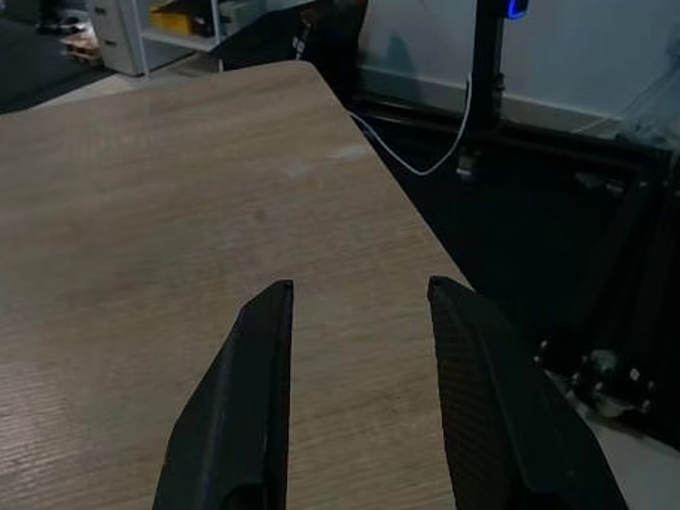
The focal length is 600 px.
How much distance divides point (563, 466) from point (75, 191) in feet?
1.253

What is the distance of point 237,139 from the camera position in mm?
428

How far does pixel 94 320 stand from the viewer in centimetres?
29.4

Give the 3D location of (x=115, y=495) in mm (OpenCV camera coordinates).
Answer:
(-83, 89, 224)

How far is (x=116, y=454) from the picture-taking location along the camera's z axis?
0.236m

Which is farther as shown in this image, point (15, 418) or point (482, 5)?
point (482, 5)

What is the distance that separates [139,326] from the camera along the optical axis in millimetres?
289

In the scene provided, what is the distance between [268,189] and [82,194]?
0.124 meters

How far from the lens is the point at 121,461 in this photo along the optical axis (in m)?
0.233

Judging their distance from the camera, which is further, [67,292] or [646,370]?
[646,370]

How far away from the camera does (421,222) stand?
340mm

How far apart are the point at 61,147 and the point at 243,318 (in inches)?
16.00

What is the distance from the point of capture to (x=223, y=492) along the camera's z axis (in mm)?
64

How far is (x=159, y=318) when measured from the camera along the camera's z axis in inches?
11.47

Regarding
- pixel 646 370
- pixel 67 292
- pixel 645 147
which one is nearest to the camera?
pixel 67 292

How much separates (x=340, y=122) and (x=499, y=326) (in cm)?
36.2

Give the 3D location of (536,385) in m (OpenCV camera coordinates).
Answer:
(0.025, 0.016, 0.080)

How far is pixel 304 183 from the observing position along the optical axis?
377 mm

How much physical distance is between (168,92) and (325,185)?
0.692 feet

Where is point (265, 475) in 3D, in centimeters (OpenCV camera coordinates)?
(-0.8, 2.4, 6.7)

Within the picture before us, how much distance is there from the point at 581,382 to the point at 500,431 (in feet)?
3.216

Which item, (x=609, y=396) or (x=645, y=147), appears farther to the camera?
(x=645, y=147)

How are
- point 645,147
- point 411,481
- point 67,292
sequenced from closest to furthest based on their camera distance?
1. point 411,481
2. point 67,292
3. point 645,147
